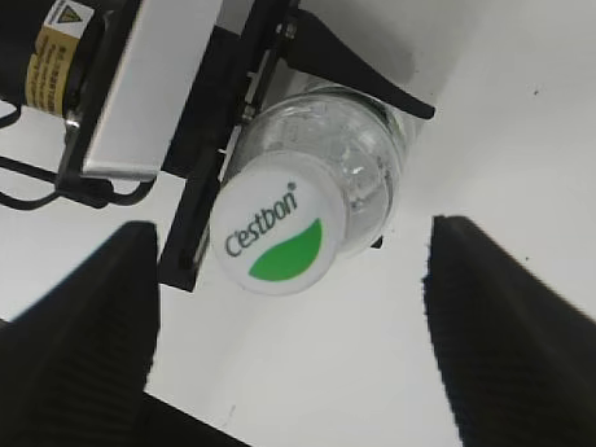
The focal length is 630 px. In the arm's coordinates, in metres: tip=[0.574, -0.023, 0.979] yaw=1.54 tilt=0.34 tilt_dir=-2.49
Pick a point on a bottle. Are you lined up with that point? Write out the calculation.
Bottle: pixel (314, 174)
Spot straight below the gripper: (315, 228)
Gap right in the image ≈ -0.001 m
Gap up in the image ≈ 0.011 m
Image right, in the arm's axes = (cos(yaw), sin(yaw)) = (cos(1.54), sin(1.54)) = (0.031, 1.000)
Image up, in the arm's axes = (-sin(yaw), cos(yaw)) = (-1.000, 0.031)
Move = gap right * image right + gap up * image up = -0.001 * (0.031, 1.000) + 0.011 * (-1.000, 0.031) = (-0.011, -0.001) m
Goal = tip + move = (0.574, -0.023) + (-0.011, -0.001) = (0.563, -0.024) m
Distance to move = sqrt((-0.011)^2 + (-0.001)^2) = 0.011 m
Lined up (within 0.02 m)? 0.011 < 0.02, so yes
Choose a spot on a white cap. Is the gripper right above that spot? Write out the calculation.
White cap: pixel (279, 217)
Spot straight below the gripper: (315, 228)
Gap right in the image ≈ -0.008 m
Gap up in the image ≈ 0.003 m
Image right, in the arm's axes = (cos(yaw), sin(yaw)) = (cos(1.54), sin(1.54)) = (0.031, 1.000)
Image up, in the arm's axes = (-sin(yaw), cos(yaw)) = (-1.000, 0.031)
Move = gap right * image right + gap up * image up = -0.008 * (0.031, 1.000) + 0.003 * (-1.000, 0.031) = (-0.003, -0.008) m
Goal = tip + move = (0.574, -0.023) + (-0.003, -0.008) = (0.571, -0.031) m
Distance to move = sqrt((-0.003)^2 + (-0.008)^2) = 0.009 m
Lined up (within 0.02 m)? 0.009 < 0.02, so yes
